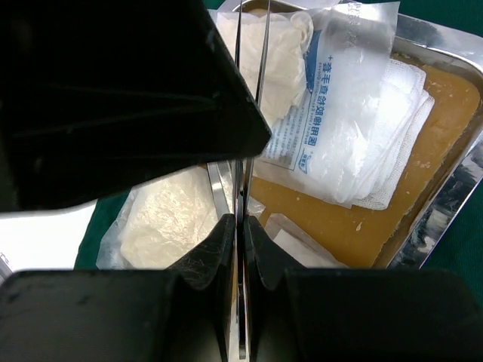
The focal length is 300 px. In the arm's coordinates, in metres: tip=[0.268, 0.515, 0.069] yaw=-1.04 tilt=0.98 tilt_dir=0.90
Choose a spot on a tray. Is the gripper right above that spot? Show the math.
Tray: at (451, 50)
Spot straight below the gripper: (272, 209)
Gap right in the image ~ 0.098 m
Gap up in the image ~ 0.085 m
Image right, in the arm's axes = (cos(yaw), sin(yaw)) = (cos(-1.04), sin(-1.04)) = (0.506, -0.862)
Image up, in the arm's axes = (-sin(yaw), cos(yaw)) = (0.862, 0.506)
Move = gap right * image right + gap up * image up = 0.098 * (0.506, -0.862) + 0.085 * (0.862, 0.506) = (0.123, -0.041) m
Goal = tip + move = (0.268, 0.515) + (0.123, -0.041) = (0.391, 0.474) m
Length of the move = sqrt(0.123**2 + (-0.041)**2) = 0.130 m
Lined up (within 0.02 m)? 0.130 >= 0.02, so no
